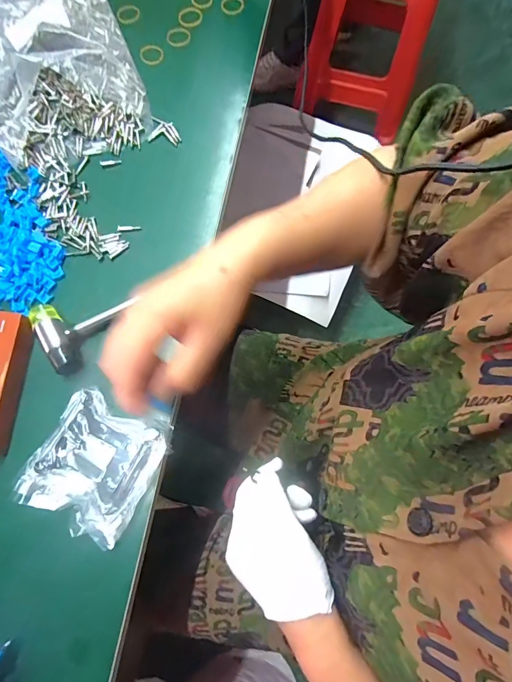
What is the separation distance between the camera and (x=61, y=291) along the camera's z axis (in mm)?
403

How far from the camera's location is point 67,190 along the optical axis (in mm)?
440

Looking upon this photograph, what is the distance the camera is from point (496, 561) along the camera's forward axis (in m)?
0.190

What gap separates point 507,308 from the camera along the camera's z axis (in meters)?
0.217

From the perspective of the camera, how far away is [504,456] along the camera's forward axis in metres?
0.204

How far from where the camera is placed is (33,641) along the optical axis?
30.0 centimetres

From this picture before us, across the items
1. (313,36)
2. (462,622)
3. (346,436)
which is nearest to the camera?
(462,622)

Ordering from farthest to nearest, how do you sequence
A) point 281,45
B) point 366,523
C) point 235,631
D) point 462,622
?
point 281,45
point 235,631
point 366,523
point 462,622

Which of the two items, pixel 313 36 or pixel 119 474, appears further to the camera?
pixel 313 36

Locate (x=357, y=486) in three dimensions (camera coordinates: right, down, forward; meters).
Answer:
(0.076, 0.112, 0.282)

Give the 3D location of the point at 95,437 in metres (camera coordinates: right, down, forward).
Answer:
(-0.156, 0.094, 0.345)

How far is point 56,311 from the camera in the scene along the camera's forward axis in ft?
1.256

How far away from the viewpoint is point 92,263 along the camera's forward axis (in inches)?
16.28

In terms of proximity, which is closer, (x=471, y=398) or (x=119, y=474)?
(x=471, y=398)

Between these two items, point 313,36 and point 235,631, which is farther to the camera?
point 313,36

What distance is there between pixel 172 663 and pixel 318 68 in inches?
68.14

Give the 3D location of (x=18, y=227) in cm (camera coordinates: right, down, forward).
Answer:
(-27.3, -12.7, 41.9)

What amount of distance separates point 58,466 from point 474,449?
338 millimetres

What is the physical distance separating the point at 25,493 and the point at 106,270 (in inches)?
9.52

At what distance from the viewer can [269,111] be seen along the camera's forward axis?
3.477 feet

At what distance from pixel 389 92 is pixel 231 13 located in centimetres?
100.6

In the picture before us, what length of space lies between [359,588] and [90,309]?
1.187ft

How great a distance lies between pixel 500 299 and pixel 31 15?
0.629 metres
